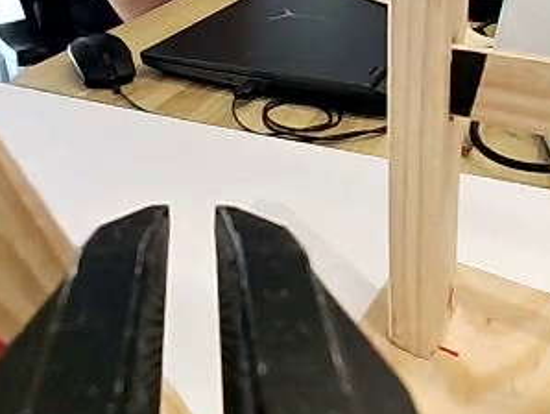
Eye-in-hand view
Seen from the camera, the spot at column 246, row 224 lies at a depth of 8.4cm.
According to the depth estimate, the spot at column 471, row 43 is 20.1cm from the camera.
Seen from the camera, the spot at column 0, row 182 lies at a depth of 7.7cm.
